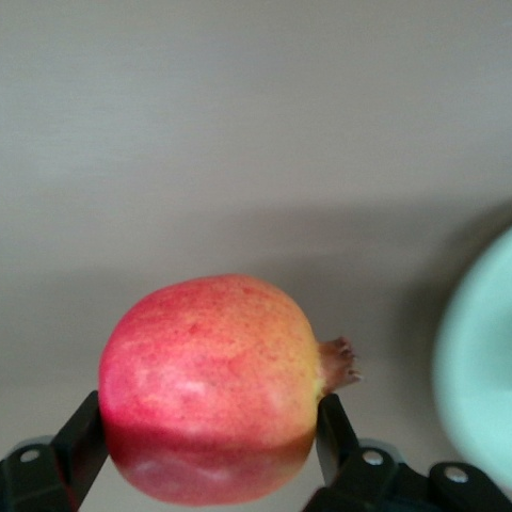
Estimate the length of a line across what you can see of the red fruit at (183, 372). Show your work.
True span ≈ 7.2 cm
Edges: (114, 329), (308, 451)
Apparent span = √((308 − 114)² + (451 − 329)²) = 229 px
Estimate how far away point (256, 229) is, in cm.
27.6
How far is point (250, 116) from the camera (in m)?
0.26
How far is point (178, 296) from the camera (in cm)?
13.2
